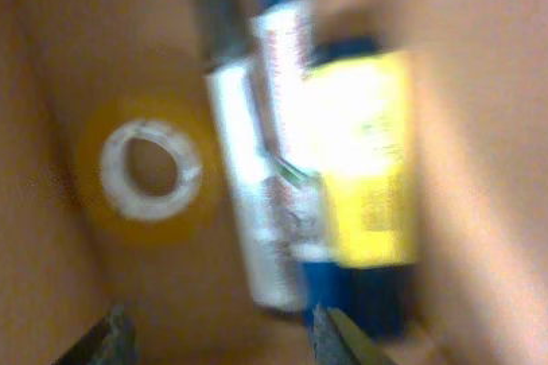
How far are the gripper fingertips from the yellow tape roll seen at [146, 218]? About 8.3 cm.
